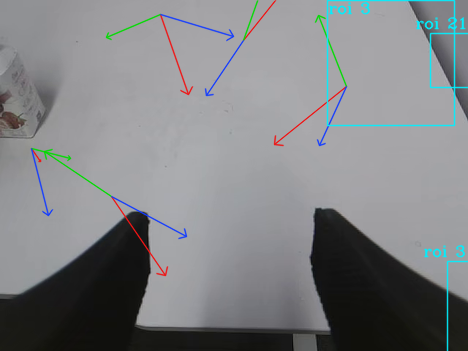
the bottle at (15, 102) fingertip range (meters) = 0.385
